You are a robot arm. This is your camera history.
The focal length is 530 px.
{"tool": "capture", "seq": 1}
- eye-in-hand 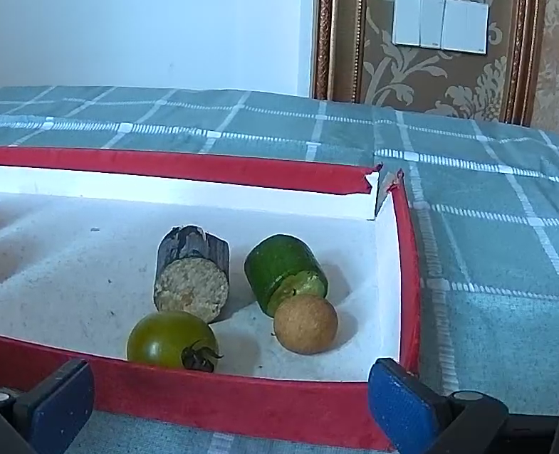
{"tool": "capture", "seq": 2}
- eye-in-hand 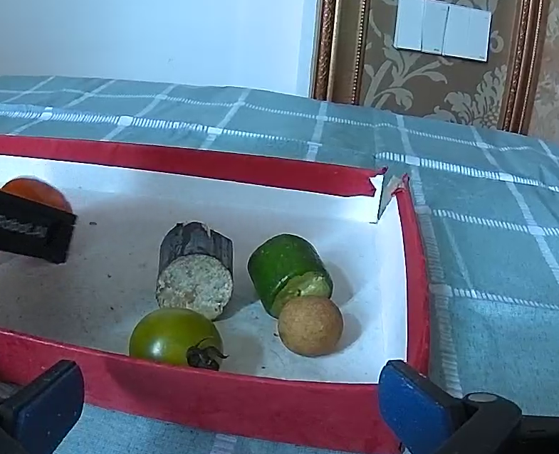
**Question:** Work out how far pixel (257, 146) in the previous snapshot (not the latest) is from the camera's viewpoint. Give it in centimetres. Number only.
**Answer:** 46.2

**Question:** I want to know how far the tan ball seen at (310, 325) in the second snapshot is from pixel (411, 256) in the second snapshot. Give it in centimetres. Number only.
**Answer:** 6.9

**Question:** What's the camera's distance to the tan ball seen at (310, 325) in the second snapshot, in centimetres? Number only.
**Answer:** 20.9

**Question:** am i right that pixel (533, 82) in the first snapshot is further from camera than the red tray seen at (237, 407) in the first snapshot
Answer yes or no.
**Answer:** Yes

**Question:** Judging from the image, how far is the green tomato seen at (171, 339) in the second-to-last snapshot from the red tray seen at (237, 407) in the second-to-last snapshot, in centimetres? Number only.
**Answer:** 3.5

